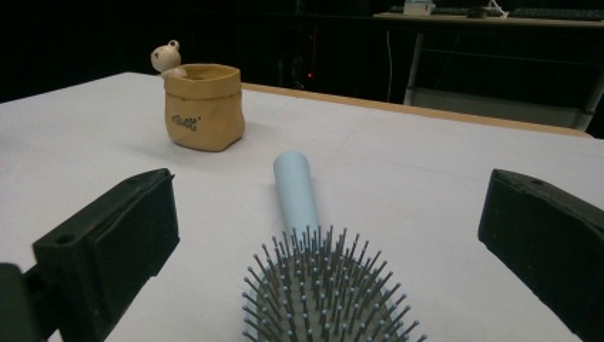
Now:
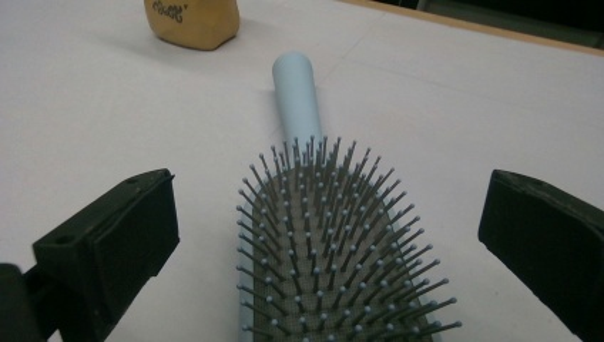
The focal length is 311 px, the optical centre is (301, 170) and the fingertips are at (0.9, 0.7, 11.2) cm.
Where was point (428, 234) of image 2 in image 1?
[415, 310]
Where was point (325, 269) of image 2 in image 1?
out of view
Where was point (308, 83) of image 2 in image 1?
[305, 177]
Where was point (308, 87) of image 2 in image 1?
[305, 181]
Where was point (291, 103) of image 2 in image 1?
[290, 196]
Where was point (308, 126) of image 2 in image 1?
[306, 216]
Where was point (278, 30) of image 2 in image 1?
[278, 130]
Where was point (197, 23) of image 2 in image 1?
[208, 130]
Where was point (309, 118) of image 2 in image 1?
[307, 209]
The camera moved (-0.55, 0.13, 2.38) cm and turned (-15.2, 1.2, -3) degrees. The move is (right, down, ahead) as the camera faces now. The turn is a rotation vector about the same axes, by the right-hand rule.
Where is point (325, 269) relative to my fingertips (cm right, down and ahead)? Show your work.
Same point in image 1: out of view, so can't triangulate
Depth by eye ≈ 9.4 cm
Right of the camera = (x - centre x) * depth / focal length = (325 - 301) * 9.4 / 311 = 0.7 cm
Down from the camera = (y - centre y) * depth / focal length = (269 - 170) * 9.4 / 311 = 3.0 cm
From the fingertips = (right, down, depth) - fingertips = (0.7, 3.0, 9.4) - (0.9, 0.7, 11.2) = (-0.2, 2.3, -1.8) cm
Would the fingertips close on that exact spot? maybe
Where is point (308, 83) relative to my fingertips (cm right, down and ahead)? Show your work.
Same point in image 1: (305, 177)
Lens distortion: small, but the shift is too small to rely on once the turn is undone
Depth by eye ≈ 20.5 cm
Right of the camera = (x - centre x) * depth / focal length = (308 - 301) * 20.5 / 311 = 0.5 cm
Down from the camera = (y - centre y) * depth / focal length = (83 - 170) * 20.5 / 311 = -5.7 cm
From the fingertips = (right, down, depth) - fingertips = (0.5, -5.7, 20.5) - (0.9, 0.7, 11.2) = (-0.4, -6.4, 9.3) cm
Would the fingertips close on that exact spot? no
